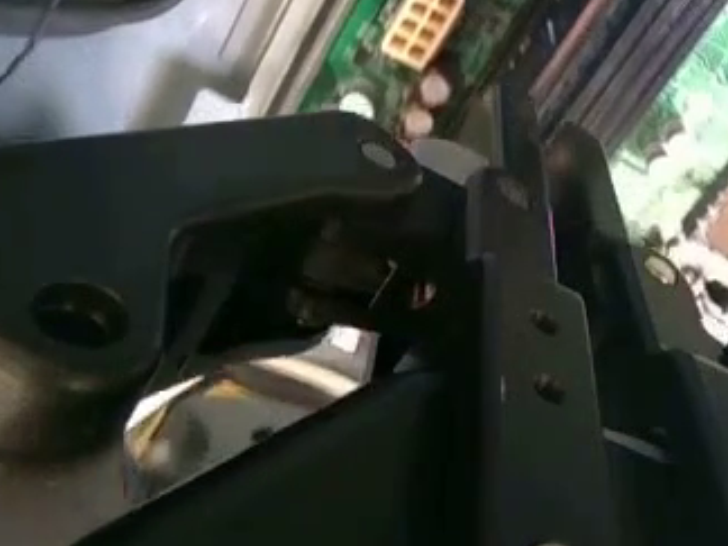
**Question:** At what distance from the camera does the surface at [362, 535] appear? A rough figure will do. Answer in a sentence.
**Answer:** Along the camera's viewing axis, the surface at [362, 535] is 71 mm out.

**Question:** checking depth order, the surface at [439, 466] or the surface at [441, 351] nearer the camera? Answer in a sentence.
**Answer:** Between the surface at [441, 351] and the surface at [439, 466], the nearer to the camera turns out to be the surface at [439, 466].

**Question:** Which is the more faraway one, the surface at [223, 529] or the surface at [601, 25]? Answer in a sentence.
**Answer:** In this photo, of the surface at [223, 529] and the surface at [601, 25], the more distant one is the surface at [601, 25].

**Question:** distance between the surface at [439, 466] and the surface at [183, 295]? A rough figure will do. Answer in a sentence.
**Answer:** The distance separating the surface at [439, 466] and the surface at [183, 295] is roughly 30 mm.

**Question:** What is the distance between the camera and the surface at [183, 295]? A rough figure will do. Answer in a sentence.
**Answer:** Seen from the camera, the surface at [183, 295] lies at a depth of 91 mm.

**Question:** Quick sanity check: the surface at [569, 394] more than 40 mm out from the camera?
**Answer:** Yes

